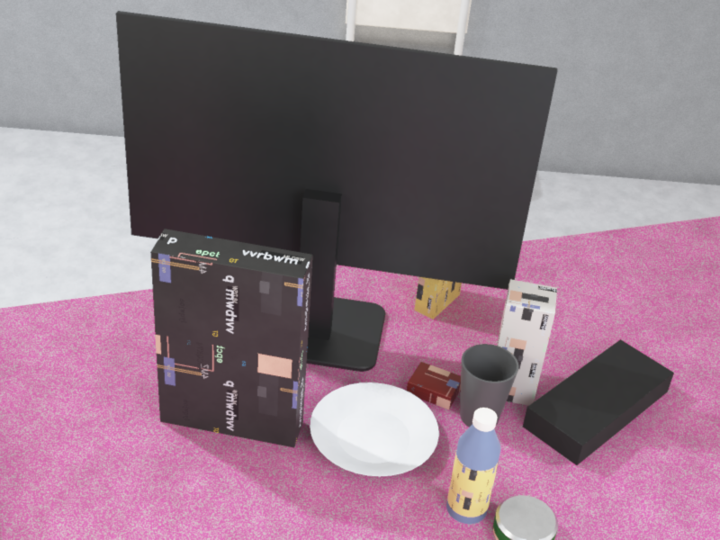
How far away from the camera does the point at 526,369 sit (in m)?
1.612

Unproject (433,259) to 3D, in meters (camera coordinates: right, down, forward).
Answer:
(0.114, -0.016, 1.636)

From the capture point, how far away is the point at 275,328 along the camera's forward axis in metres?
1.417

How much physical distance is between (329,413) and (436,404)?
0.172 meters

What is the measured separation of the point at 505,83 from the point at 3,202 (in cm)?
259.8

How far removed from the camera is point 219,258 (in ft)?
4.520

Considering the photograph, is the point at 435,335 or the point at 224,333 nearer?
the point at 224,333

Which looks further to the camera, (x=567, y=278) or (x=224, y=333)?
(x=567, y=278)

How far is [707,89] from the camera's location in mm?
3821

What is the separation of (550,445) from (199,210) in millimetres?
646

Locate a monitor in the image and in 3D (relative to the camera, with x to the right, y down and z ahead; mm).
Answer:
[332, 157], at (-40, -165, 1552)

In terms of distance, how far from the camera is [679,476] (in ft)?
5.116

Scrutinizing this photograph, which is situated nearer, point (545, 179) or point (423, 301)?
point (423, 301)

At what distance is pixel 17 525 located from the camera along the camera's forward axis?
140.2 centimetres

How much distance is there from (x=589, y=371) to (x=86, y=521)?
78.8 centimetres

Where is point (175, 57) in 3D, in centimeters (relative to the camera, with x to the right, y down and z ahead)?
(-26.0, -30.0, 149.0)

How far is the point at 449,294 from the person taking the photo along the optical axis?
1.823 meters

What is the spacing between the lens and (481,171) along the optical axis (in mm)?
1530
